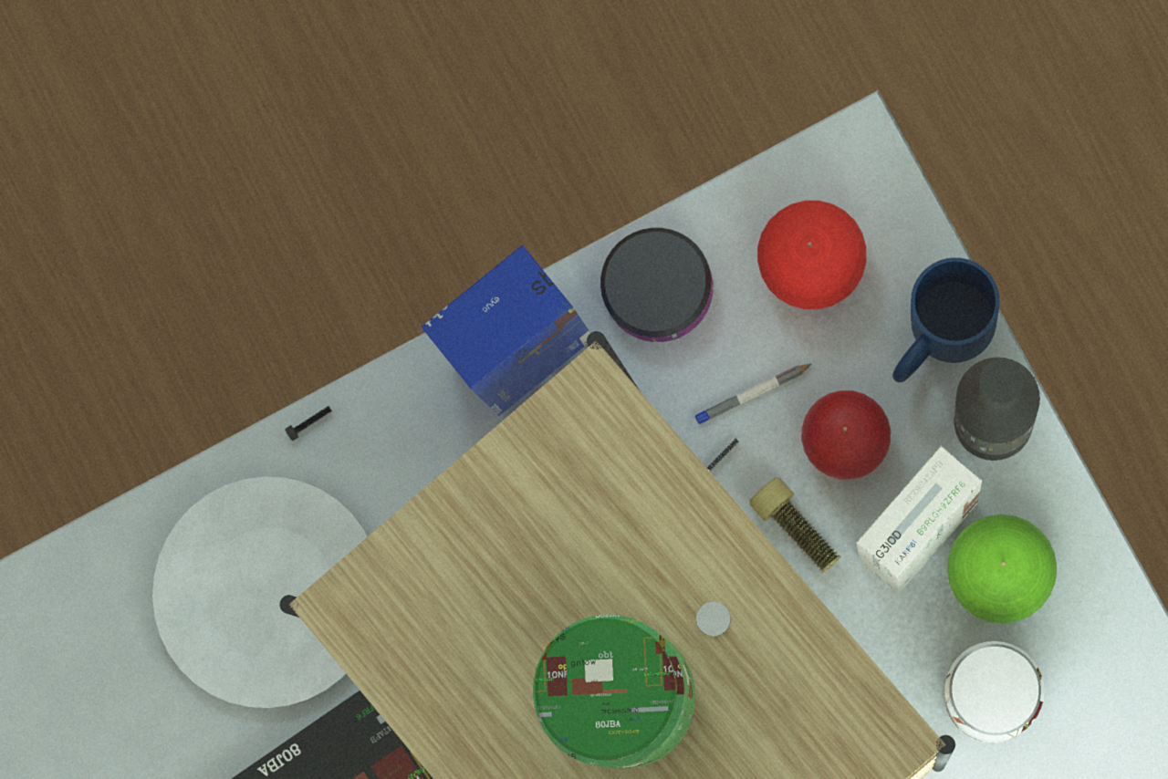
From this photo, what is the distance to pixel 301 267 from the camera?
133.52 inches

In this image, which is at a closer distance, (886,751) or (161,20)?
(886,751)

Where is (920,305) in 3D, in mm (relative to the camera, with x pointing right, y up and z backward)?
(257, 65, -2489)

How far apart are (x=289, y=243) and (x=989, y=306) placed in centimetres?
110.5

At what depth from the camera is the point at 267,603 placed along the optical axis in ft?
8.236

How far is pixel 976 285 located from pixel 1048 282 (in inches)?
33.88

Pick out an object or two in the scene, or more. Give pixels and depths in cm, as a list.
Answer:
- jar [994, 691]: 232.3 cm
- box [508, 331]: 235.7 cm

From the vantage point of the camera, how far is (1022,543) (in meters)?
2.392

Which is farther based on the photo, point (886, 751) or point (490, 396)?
point (490, 396)

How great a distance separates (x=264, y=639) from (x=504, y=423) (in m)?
0.733

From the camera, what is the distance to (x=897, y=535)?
229.5 centimetres

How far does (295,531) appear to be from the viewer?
2.515m

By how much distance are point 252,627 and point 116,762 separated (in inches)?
5.82

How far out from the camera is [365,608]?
5.964 ft

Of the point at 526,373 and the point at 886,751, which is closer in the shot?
the point at 886,751

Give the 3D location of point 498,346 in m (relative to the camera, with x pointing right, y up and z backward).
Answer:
(-0.062, 0.031, -2.356)

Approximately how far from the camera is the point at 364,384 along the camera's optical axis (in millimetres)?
2529

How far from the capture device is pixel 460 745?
5.914ft
